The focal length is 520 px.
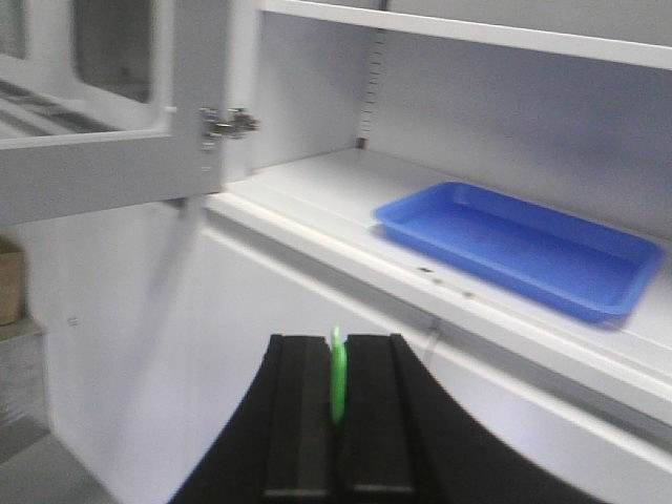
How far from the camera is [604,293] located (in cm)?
62.8

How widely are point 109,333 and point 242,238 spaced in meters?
0.483

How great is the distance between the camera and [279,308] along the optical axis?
2.455ft

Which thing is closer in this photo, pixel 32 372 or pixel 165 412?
pixel 165 412

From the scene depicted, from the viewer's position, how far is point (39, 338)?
131.5cm

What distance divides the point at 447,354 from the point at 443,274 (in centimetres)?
9.5

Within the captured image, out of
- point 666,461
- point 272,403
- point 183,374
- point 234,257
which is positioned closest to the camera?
point 272,403

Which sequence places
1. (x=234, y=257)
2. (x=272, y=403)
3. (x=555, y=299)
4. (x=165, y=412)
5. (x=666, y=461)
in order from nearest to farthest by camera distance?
(x=272, y=403) < (x=666, y=461) < (x=555, y=299) < (x=234, y=257) < (x=165, y=412)

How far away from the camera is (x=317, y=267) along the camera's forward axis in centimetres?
70.4

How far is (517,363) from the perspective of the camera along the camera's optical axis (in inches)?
21.95

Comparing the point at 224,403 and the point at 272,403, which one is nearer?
the point at 272,403

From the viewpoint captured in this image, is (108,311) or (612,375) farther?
(108,311)

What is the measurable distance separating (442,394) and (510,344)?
0.493 m

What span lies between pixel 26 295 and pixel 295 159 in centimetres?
81.1

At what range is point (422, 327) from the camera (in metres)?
0.620

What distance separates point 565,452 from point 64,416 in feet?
4.118

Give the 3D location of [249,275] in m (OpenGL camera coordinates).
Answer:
(-0.127, -0.060, -0.775)

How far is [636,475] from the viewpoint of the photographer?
1.613ft

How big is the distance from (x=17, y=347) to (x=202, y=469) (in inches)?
57.07

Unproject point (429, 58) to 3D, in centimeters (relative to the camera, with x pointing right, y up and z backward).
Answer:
(18.3, 34.1, -100.1)

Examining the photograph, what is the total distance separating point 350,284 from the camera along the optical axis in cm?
67.5

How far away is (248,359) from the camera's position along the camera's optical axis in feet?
2.675

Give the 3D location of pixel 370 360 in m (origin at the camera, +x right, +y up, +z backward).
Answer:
(0.007, -0.025, -0.103)
